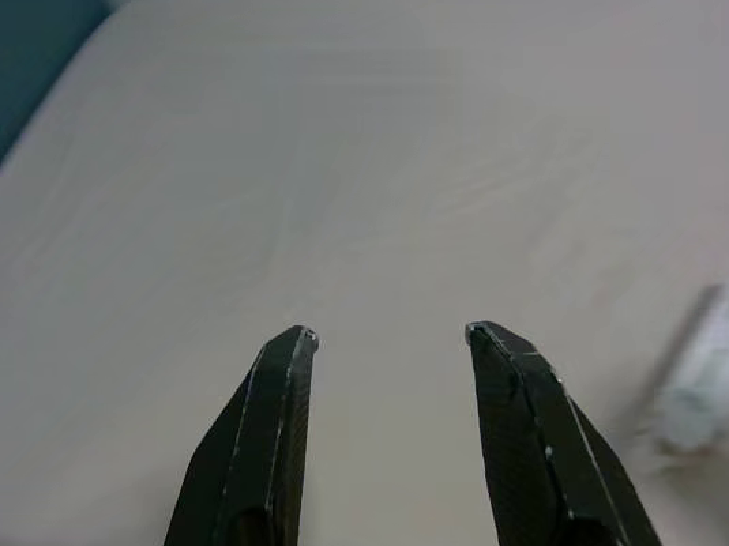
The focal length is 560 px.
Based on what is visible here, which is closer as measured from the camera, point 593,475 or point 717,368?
point 593,475

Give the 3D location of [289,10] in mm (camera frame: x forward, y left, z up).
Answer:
(837, 113, 396)

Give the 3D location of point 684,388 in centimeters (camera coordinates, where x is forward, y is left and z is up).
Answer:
(35.0, -20.2, -7.3)

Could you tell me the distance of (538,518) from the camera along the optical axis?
7.2 centimetres

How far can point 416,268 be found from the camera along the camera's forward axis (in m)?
0.489

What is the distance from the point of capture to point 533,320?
0.435m

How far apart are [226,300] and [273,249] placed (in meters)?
0.067

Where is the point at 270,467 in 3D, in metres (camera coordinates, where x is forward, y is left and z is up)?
(0.070, 0.012, -0.025)

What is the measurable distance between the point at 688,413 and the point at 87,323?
19.73 inches

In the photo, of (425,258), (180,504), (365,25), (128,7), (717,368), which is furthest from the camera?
(128,7)

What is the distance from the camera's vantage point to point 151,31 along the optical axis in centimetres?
85.6

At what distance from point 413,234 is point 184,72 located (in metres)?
0.481

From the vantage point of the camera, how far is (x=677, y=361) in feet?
1.236

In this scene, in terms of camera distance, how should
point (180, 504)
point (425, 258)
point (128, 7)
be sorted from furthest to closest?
point (128, 7)
point (425, 258)
point (180, 504)

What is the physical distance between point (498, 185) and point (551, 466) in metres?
0.486

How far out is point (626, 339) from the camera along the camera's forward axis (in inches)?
16.14

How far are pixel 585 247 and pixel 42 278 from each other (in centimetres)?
53.5

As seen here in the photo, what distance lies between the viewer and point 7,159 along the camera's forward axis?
2.406 feet

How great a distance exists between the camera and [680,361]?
0.368m

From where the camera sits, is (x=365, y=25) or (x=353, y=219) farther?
(x=365, y=25)

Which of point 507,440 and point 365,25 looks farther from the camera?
point 365,25

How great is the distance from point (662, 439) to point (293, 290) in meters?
0.307

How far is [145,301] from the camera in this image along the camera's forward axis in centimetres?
52.6
